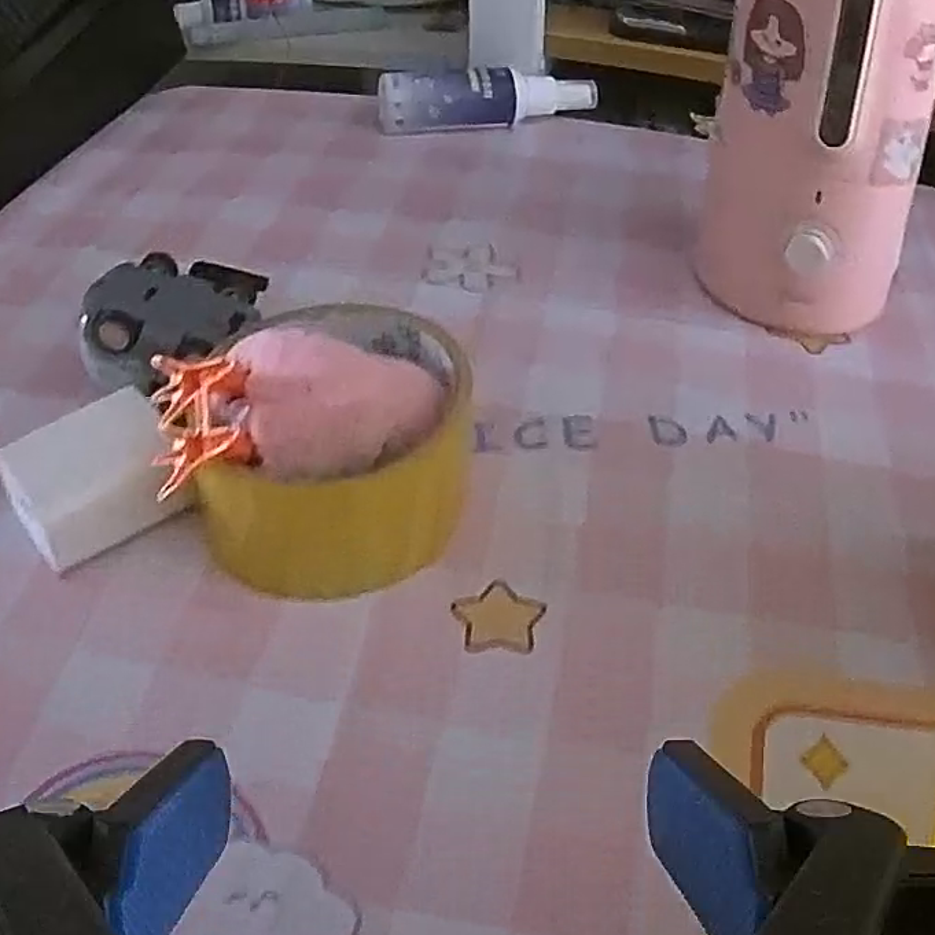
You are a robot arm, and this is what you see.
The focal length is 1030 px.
To get to the pink plush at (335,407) in this view, which way must the white charger block at (84,481) slide, left or right? -> right
Relative to the pink cylinder-shaped humidifier, tell me if the white charger block at (84,481) is right or left in the image. -> left
In the wrist camera image, does the yellow tape roll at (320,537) need to be moved right or left to be at the pink cylinder-shaped humidifier? -> right
If the pink plush were slid to the pink cylinder-shaped humidifier, which way would it move in the image, down or up? -> up
Is the pink plush too wide to be grasped by fingers that can open only to 20 millimetres? True or false? -> true
Which vertical direction in the frame gets the pink cylinder-shaped humidifier over to the yellow tape roll? -> down
With respect to the image's vertical axis, is the white charger block at (84,481) displaced down or up from the pink cylinder-shaped humidifier? -> down
